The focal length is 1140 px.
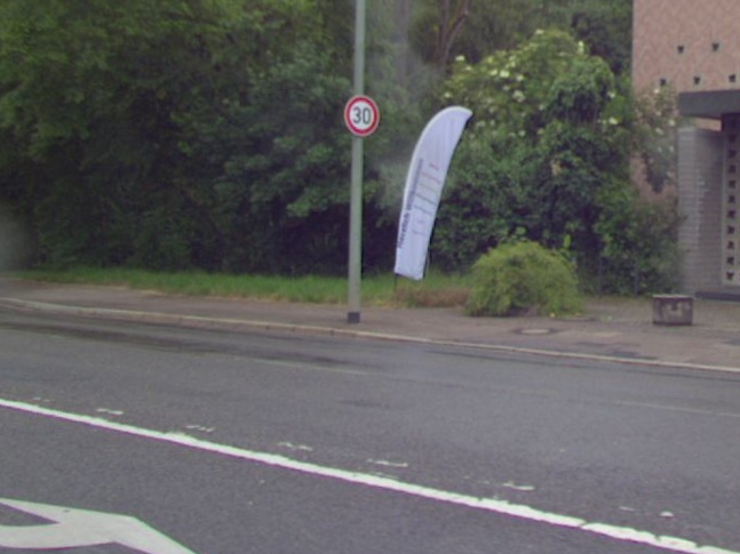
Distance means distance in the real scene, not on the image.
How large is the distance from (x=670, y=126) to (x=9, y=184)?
2129cm

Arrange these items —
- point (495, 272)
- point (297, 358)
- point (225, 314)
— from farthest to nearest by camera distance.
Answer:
point (225, 314) → point (495, 272) → point (297, 358)

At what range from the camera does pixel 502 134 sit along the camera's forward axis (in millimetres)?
23804

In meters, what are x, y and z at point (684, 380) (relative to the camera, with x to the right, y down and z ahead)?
(3.25, 1.04, 11.52)

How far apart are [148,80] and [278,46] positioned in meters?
3.31

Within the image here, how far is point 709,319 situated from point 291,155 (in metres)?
11.3

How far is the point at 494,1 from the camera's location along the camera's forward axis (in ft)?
142

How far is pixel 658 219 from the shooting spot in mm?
22342

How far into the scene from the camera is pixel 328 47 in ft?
90.5

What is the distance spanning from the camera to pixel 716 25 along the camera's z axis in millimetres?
26153

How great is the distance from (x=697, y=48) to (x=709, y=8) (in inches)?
38.2

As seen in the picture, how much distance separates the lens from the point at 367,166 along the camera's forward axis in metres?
26.1

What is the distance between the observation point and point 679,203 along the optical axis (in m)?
25.1

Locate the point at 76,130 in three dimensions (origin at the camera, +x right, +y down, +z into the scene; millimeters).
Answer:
(-7218, -3594, 29429)

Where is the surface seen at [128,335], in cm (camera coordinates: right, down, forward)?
(-346, 80, 1736)

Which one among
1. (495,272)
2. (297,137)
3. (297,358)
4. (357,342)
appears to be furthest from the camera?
(297,137)

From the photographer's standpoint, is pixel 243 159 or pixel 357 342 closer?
pixel 357 342

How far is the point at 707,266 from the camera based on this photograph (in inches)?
862

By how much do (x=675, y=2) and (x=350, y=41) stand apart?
8143mm

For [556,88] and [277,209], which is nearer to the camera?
[556,88]

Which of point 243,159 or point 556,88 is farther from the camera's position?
point 243,159

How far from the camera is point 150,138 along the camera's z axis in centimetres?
2900

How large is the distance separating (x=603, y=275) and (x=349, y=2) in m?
9.87
